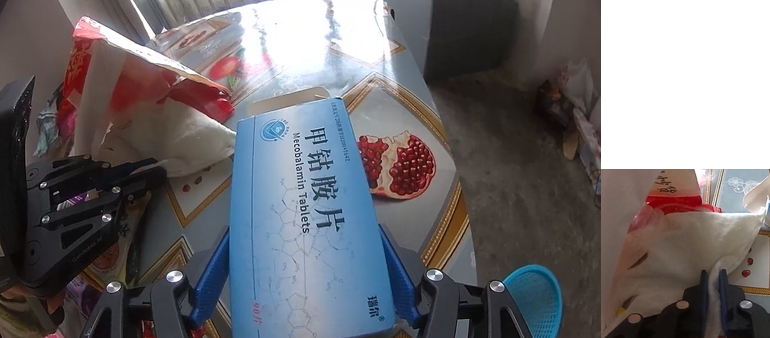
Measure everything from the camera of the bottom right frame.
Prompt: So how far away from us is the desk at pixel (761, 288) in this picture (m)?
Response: 0.124

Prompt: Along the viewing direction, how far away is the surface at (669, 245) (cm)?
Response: 12.8

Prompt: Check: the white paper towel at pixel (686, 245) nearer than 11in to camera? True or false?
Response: True

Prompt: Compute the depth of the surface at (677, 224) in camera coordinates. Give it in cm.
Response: 13.6

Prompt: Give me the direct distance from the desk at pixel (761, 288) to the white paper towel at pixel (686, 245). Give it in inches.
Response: 3.0

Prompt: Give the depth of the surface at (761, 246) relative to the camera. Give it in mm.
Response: 141

